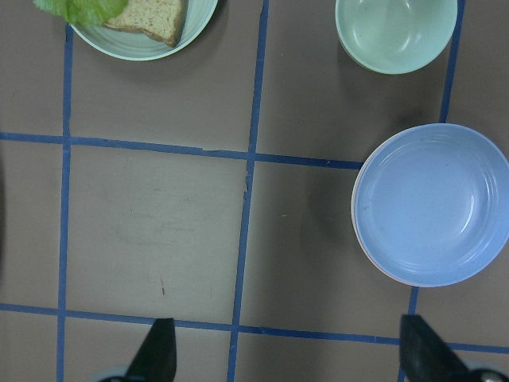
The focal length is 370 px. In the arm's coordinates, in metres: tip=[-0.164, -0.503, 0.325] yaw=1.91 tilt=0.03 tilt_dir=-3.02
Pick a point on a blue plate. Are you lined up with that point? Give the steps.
Blue plate: pixel (430, 196)
Going straight down, the gripper lands at: (266, 214)
Offset right in the image ≈ 0.218 m
Offset up in the image ≈ 0.020 m
Image right, in the arm's axes = (cos(yaw), sin(yaw)) = (cos(1.91), sin(1.91)) = (-0.333, 0.943)
Image up, in the arm's axes = (-sin(yaw), cos(yaw)) = (-0.943, -0.333)
Move = offset right × image right + offset up × image up = 0.218 × (-0.333, 0.943) + 0.020 × (-0.943, -0.333) = (-0.091, 0.199) m
Goal = tip + move = (-0.164, -0.503) + (-0.091, 0.199) = (-0.255, -0.304) m
Length of the move = √((-0.091)² + 0.199²) = 0.219 m
Lined up (within 0.02 m)? 0.219 ≥ 0.02, so no
